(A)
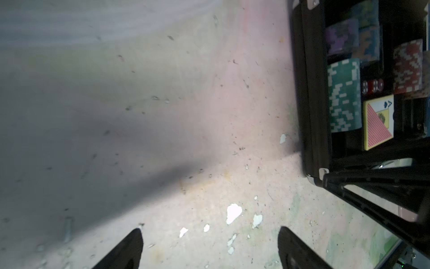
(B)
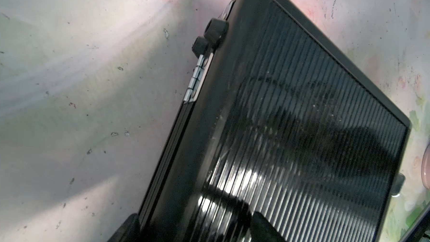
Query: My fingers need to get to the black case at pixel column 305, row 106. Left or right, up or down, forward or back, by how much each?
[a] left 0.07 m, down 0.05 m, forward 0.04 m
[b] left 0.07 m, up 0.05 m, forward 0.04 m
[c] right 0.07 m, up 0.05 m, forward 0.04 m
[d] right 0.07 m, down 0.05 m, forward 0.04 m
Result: c
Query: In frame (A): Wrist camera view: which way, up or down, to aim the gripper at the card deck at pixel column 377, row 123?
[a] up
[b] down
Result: a
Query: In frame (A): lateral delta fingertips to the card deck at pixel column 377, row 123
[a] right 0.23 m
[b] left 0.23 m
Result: a
